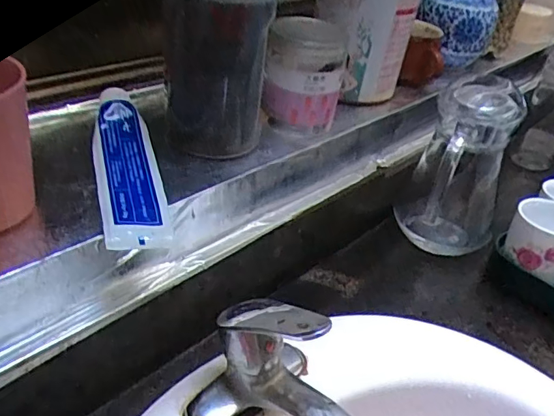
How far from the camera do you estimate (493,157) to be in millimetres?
599

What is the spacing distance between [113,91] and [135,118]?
0.191 ft

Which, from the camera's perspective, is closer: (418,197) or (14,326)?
(14,326)

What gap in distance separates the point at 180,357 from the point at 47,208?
0.195 m

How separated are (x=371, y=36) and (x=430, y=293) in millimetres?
312

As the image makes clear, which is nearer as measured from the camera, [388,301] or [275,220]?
[275,220]

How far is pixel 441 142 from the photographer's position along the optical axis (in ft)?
2.112

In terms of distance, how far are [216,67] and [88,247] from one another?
208 millimetres

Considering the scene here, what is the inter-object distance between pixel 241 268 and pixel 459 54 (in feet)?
1.584

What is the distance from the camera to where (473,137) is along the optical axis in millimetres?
563

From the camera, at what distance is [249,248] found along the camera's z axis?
1.660 feet

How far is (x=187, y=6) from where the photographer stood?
0.428m

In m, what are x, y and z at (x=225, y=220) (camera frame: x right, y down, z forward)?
(-0.050, 0.012, 0.490)

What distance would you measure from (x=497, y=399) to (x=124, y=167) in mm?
406

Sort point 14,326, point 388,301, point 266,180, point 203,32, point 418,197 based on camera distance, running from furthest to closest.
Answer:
point 418,197, point 388,301, point 266,180, point 203,32, point 14,326

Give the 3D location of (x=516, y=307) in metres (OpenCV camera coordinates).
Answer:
(0.275, 0.114, 0.576)

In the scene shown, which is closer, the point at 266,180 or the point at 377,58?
the point at 266,180

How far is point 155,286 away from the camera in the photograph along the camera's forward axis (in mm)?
431

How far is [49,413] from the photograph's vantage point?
1.334 feet

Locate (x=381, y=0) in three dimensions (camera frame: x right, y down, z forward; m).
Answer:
(0.119, -0.235, 0.570)

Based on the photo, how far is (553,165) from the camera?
878 millimetres

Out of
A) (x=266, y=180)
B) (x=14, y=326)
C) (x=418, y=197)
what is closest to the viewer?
(x=14, y=326)

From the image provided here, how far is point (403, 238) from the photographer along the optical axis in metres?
0.669
